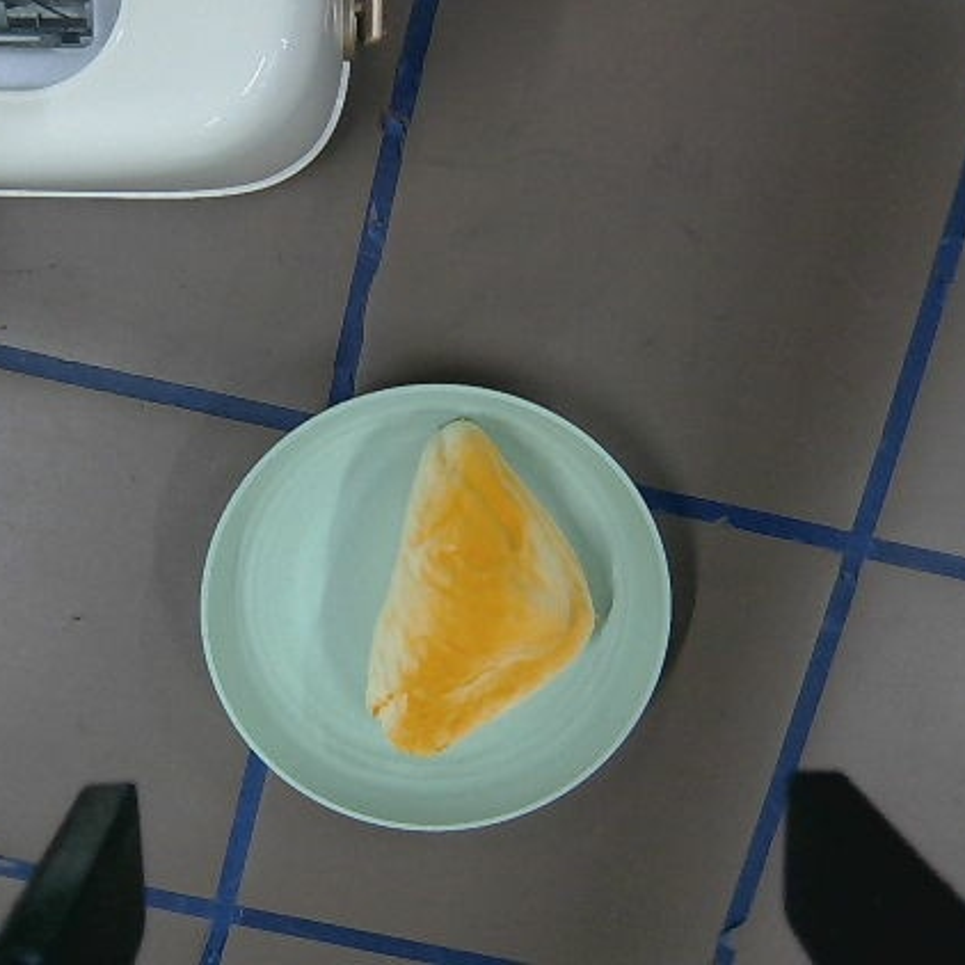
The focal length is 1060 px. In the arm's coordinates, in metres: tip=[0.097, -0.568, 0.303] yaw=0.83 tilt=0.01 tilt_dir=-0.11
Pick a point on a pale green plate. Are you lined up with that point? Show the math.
Pale green plate: at (305, 623)
Going straight down, the gripper lands at: (407, 483)
Offset right in the picture ≈ -0.045 m
Offset up in the picture ≈ -0.063 m
Picture right, in the arm's axes = (cos(yaw), sin(yaw)) = (cos(0.83), sin(0.83)) = (0.675, 0.738)
Picture up, in the arm's axes = (-sin(yaw), cos(yaw)) = (-0.738, 0.675)
Move = offset right · picture right + offset up · picture up = -0.045 · (0.675, 0.738) + (-0.063) · (-0.738, 0.675) = (0.016, -0.076) m
Goal = tip + move = (0.097, -0.568) + (0.016, -0.076) = (0.113, -0.644) m
Length of the move = √(0.016² + (-0.076)²) = 0.078 m
Lined up (within 0.02 m)? 0.078 ≥ 0.02, so no
